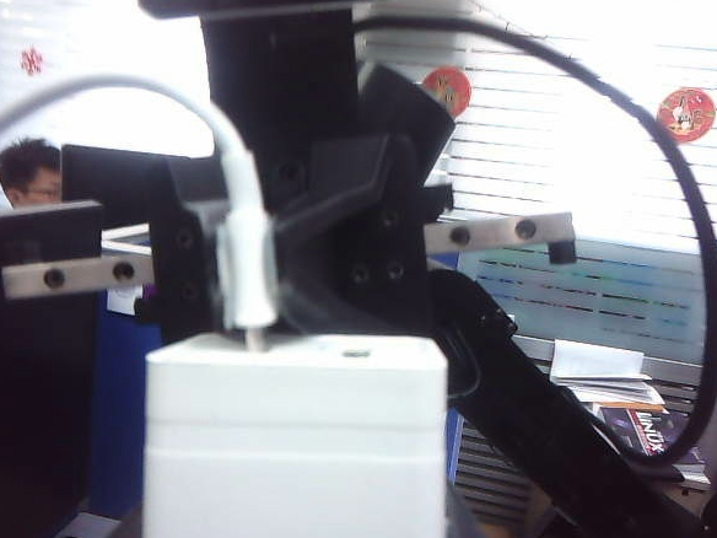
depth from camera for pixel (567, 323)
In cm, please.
Seen from the camera, pixel (567, 323) lies at a depth of 154.0 centimetres.
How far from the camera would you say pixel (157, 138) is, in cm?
The range from the camera to pixel (157, 138) is 166.1 centimetres.
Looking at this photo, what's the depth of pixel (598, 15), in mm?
Pixel (598, 15) is at a depth of 1384 millimetres.
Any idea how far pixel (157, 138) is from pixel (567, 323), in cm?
In the real scene, pixel (157, 138) and pixel (567, 323) are separated by 129.8 centimetres, point to point.
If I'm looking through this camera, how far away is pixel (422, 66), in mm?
Relative to the camera, pixel (422, 66) sits at a depth of 1507 millimetres.
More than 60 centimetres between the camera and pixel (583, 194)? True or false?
True
